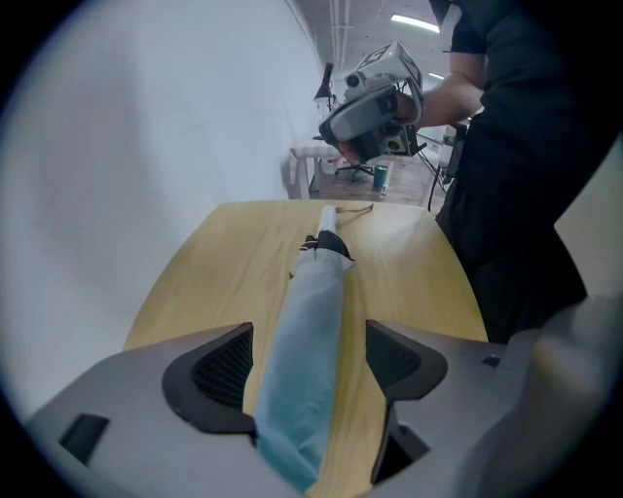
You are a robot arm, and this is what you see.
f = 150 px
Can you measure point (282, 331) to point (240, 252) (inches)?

The estimated distance from point (240, 252) to point (282, 331) is 7.6 inches.

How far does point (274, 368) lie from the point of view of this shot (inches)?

From where the picture was taken, point (274, 368) is about 4.1 inches away.

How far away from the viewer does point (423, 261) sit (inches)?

Relative to the camera, point (423, 261) sits at a depth of 8.8 inches.

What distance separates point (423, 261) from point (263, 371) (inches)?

Measured in 3D, the distance from point (423, 261) to point (263, 371) is 11.7 inches.

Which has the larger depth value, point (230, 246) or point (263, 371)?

Comparing point (263, 371) and point (230, 246), the more distant object is point (230, 246).

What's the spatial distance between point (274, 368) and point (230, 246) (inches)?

The estimated distance from point (230, 246) to point (274, 368) is 9.8 inches.

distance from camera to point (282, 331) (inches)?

The depth at point (282, 331) is 5.0 inches.

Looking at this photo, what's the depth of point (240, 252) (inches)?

Point (240, 252) has a depth from the camera of 10.6 inches.

